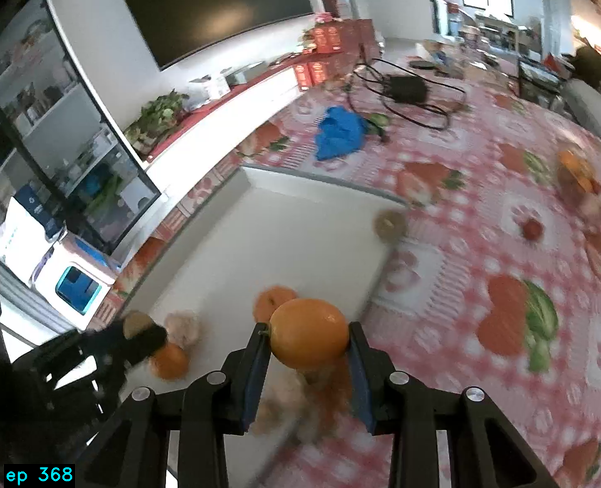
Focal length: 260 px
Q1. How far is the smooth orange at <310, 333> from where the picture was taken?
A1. 4 inches from the camera.

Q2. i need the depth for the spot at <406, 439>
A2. Maybe 2 inches.

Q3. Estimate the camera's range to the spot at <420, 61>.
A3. Around 26 inches.

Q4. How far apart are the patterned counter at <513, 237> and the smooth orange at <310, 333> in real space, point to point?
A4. Close to 9 inches.

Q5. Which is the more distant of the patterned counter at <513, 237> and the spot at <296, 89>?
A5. Probably the spot at <296, 89>.

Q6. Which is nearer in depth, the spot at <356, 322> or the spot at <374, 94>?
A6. The spot at <356, 322>, it seems.

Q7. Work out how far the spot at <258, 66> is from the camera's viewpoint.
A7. Close to 67 inches.

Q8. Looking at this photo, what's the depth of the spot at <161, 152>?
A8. I'd say 51 inches.

